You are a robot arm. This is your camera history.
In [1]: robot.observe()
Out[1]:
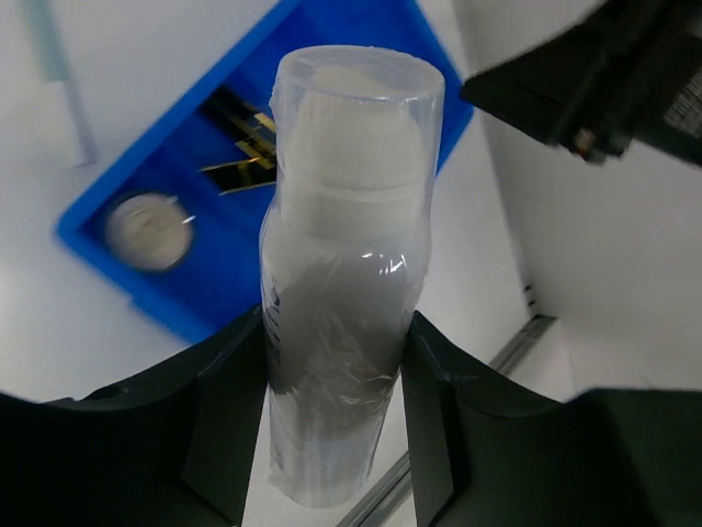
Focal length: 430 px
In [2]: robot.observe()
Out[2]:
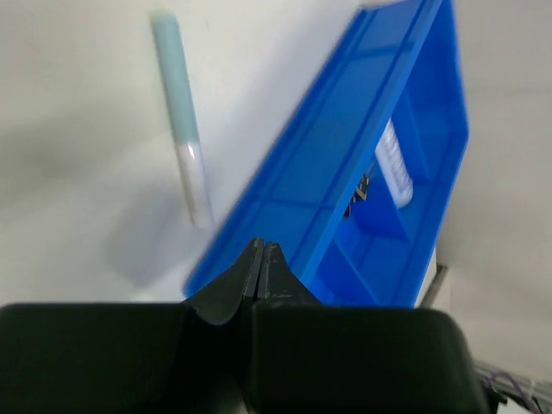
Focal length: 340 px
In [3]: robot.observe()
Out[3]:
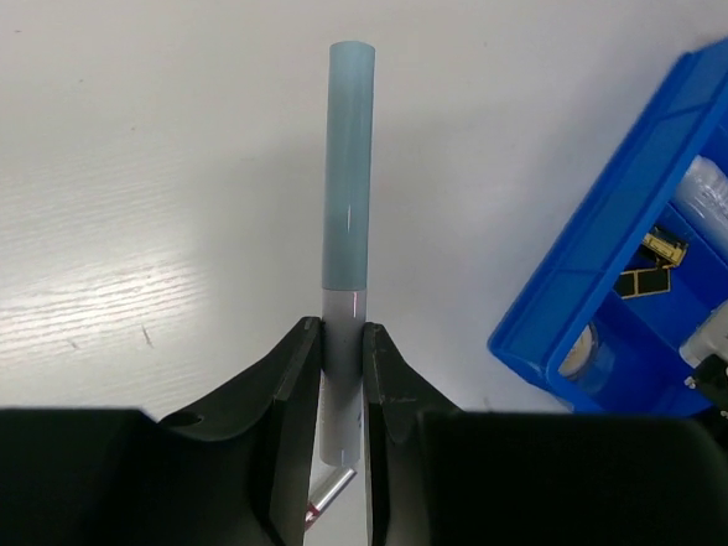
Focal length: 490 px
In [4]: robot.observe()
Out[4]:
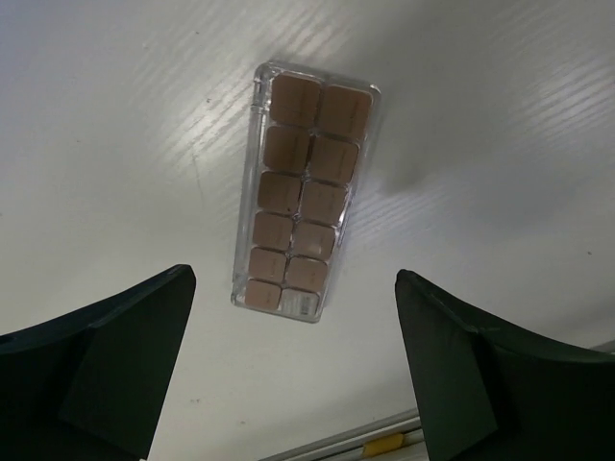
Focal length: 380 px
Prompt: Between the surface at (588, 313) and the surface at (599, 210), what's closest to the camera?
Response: The surface at (599, 210).

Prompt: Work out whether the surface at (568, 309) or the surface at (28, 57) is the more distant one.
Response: The surface at (568, 309).

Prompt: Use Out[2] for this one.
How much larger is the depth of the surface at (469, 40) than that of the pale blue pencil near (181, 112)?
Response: ~33.0 cm.

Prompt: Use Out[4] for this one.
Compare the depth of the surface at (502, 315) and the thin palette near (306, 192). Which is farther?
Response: The surface at (502, 315).

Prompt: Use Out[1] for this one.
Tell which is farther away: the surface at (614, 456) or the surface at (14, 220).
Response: The surface at (14, 220).

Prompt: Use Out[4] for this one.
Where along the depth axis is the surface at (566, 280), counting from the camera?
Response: ~18.9 cm.

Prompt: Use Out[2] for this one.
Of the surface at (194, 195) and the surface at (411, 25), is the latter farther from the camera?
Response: Yes.

